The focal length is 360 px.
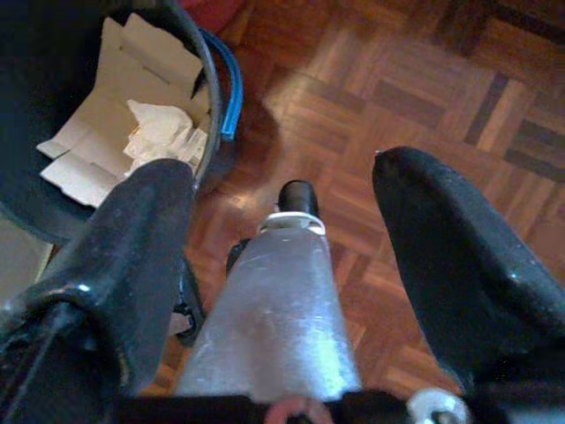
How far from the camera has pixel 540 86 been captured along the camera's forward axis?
22.89 inches

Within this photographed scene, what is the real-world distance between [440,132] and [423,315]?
0.60m

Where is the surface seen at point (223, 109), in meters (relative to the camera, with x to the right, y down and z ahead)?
(-0.069, -0.123, 0.423)

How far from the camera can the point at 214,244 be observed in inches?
25.93

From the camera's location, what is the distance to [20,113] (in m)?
0.43

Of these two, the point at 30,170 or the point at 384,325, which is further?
the point at 384,325

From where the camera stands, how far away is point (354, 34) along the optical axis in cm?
58.0

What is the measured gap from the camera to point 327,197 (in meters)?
0.63

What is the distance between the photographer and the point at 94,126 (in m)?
0.48

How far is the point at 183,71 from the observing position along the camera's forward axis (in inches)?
17.04

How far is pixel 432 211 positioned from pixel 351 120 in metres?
0.57

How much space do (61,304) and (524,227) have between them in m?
0.72

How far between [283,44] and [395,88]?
202mm

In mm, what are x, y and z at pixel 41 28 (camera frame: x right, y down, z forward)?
(-284, -218, 415)

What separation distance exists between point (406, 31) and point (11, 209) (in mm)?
610

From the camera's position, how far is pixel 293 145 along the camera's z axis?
2.017 feet

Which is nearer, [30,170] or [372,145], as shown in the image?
[30,170]

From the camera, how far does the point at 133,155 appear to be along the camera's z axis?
19.29 inches

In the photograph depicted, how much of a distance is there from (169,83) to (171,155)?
92mm

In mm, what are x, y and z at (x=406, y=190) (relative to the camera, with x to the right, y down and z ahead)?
(28, -5, 79)
